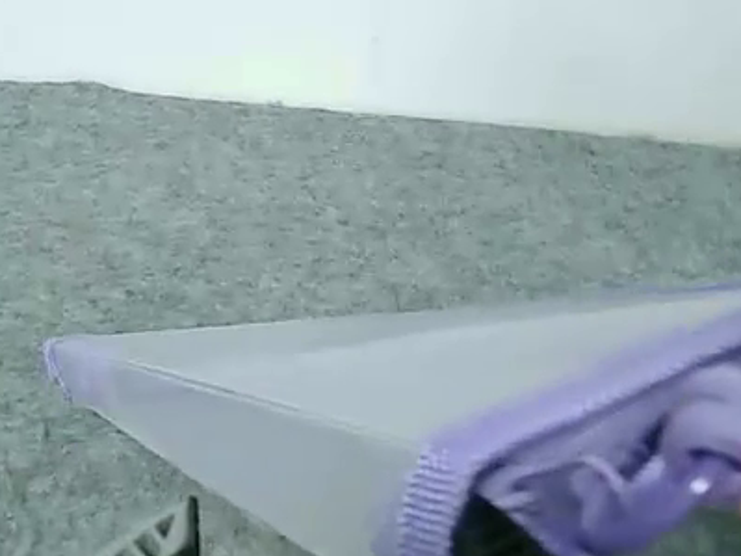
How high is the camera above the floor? 0.248 meters.
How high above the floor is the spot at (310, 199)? 0.000 meters.
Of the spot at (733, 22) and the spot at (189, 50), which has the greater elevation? The spot at (733, 22).
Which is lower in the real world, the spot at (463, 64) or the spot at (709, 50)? The spot at (463, 64).
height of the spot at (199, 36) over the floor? 0.031 meters.
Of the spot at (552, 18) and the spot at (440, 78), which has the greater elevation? The spot at (552, 18).
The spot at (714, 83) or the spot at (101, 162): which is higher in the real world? The spot at (714, 83).
